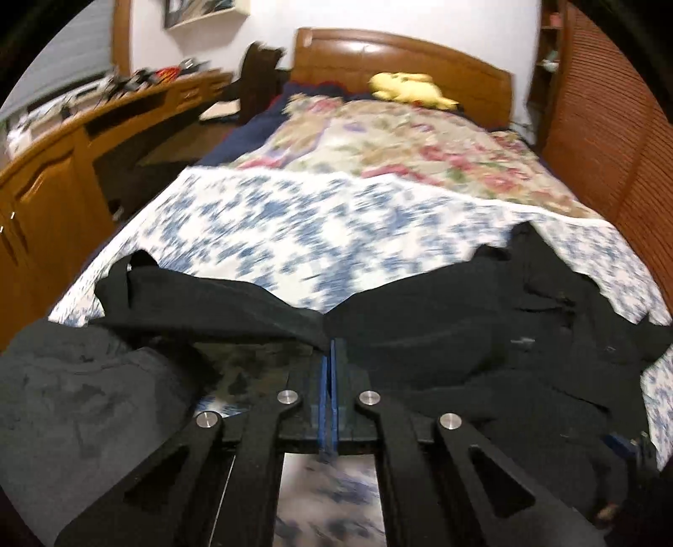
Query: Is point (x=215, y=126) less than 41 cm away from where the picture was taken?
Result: no
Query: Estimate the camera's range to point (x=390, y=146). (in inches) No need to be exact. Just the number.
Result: 28
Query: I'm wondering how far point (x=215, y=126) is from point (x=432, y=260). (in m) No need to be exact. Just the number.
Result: 1.21
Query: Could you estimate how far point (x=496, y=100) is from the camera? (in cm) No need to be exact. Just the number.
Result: 113
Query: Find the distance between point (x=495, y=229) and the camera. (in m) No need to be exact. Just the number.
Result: 0.43
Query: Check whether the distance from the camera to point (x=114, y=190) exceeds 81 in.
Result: no
